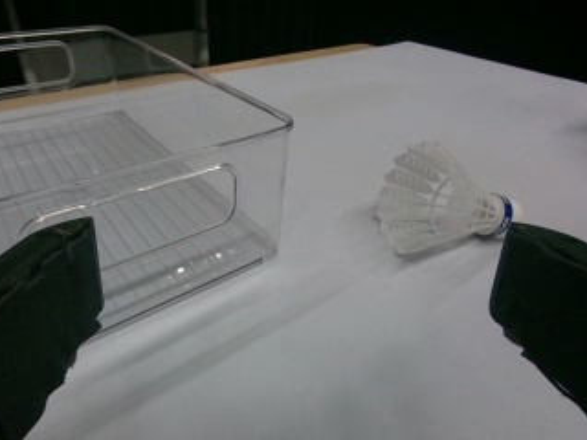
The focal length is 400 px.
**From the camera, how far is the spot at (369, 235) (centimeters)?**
around 25.0 centimeters

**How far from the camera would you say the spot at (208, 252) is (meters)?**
around 0.188 meters

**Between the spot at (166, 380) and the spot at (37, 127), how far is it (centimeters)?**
around 28.4 centimeters

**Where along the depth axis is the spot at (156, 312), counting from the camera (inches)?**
around 7.3 inches

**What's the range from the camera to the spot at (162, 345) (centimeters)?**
around 17.1 centimeters

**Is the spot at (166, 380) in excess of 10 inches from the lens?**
no

